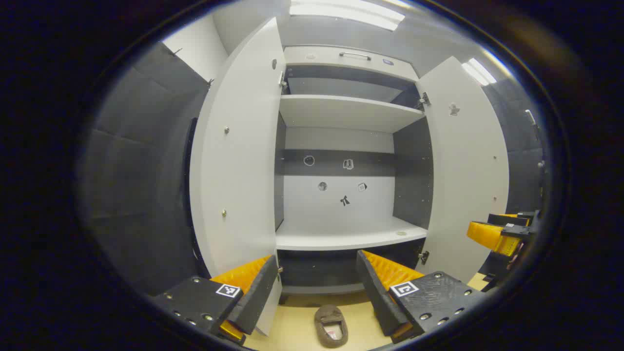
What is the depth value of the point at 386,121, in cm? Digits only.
50.2
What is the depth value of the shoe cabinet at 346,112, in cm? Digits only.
47.1
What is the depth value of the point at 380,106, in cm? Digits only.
40.0
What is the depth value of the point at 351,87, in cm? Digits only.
52.9
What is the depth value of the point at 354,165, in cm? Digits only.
59.7
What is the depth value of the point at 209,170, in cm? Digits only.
12.9
